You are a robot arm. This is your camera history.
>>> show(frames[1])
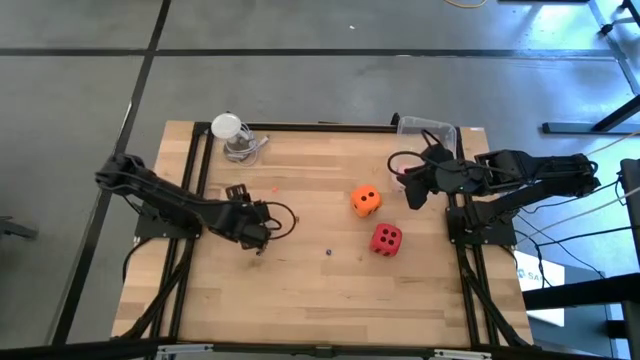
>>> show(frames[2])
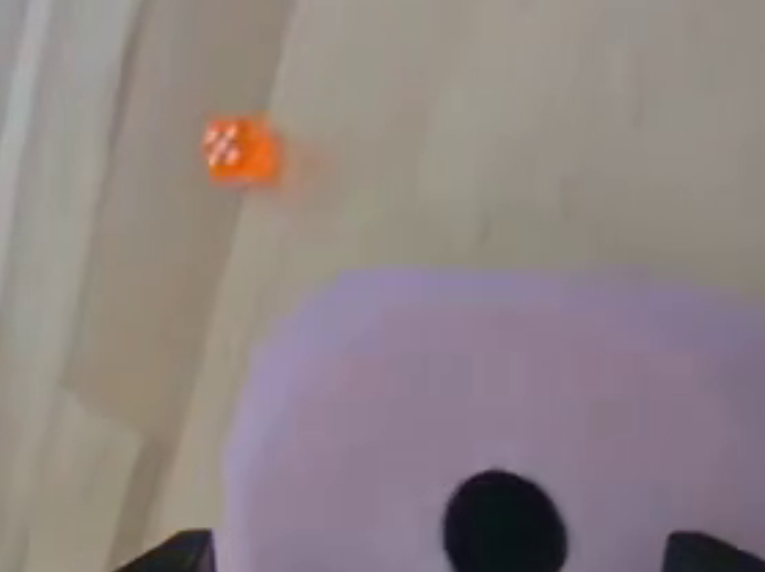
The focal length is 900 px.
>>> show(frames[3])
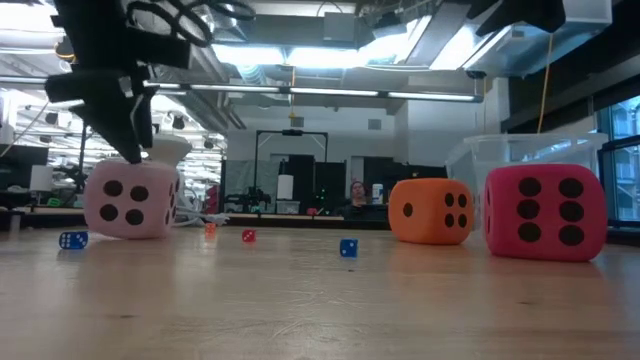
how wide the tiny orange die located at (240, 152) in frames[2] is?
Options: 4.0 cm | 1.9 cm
1.9 cm
